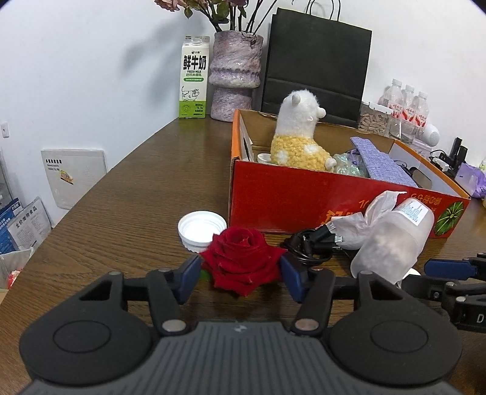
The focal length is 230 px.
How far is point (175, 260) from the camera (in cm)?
17.8
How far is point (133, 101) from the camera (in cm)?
64.7
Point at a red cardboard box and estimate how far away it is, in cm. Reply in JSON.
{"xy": [304, 197], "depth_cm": 18.7}
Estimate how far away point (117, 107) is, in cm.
65.8
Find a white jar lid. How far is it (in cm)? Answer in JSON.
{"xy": [200, 229], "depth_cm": 18.6}
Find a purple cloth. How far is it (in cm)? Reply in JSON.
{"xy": [383, 161], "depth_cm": 26.1}
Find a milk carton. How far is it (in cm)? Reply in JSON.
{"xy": [194, 77], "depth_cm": 51.7}
